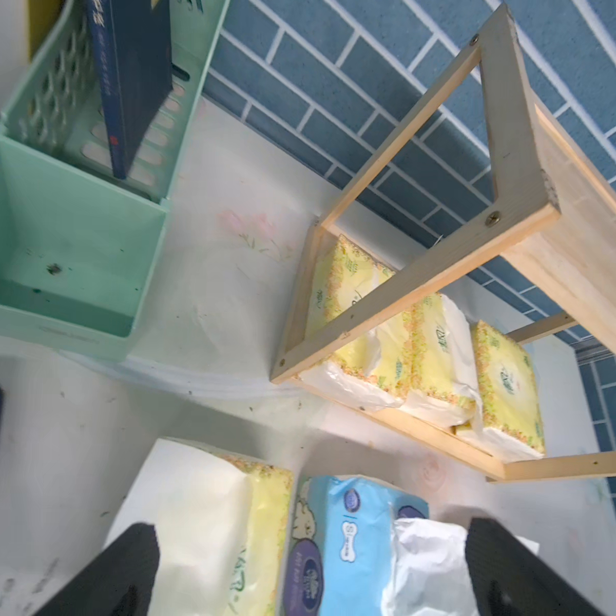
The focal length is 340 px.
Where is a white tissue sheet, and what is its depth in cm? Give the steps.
Position in the image: (190, 491)
Endpoints: (116, 515), (238, 550)
Apparent size = √((238 − 116)² + (550 − 515)²) = 127 px
True size ≈ 7.0 cm
Depth = focal length × true size / apparent size = 340 × 7.0 / 127 = 18.7 cm
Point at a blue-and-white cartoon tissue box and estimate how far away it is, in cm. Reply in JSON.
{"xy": [347, 509], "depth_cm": 24.6}
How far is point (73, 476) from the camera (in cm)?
20.9
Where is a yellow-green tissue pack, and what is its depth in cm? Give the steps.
Position in the image: (505, 430)
Endpoints: (497, 456), (515, 342)
Apparent size = √((515 − 497)² + (456 − 342)²) = 115 px
True size ≈ 12.7 cm
Depth = focal length × true size / apparent size = 340 × 12.7 / 115 = 37.5 cm
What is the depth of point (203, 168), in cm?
34.0
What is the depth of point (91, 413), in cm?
22.4
